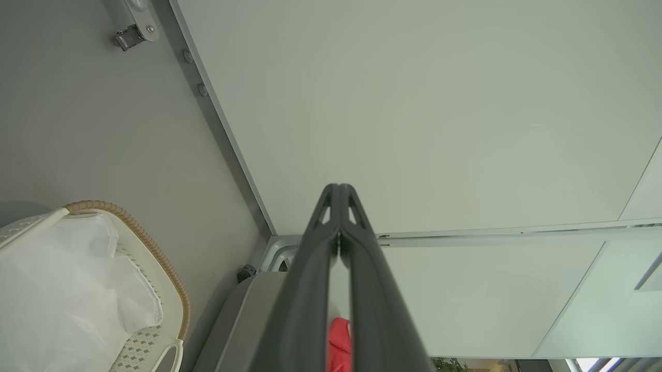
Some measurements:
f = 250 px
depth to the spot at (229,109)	68.3 cm
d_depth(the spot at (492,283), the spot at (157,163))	40.7 cm
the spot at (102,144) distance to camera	45.0 cm
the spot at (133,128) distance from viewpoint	51.4 cm
